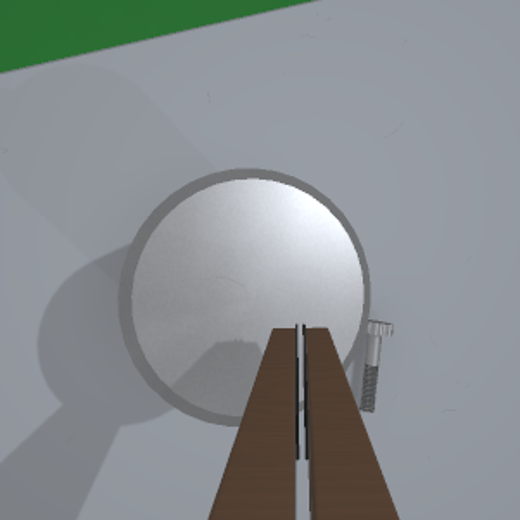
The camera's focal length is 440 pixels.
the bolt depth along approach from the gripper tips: 9.4 centimeters
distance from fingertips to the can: 2.9 centimeters
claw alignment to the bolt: right 3.9 centimeters, down 9.9 centimeters
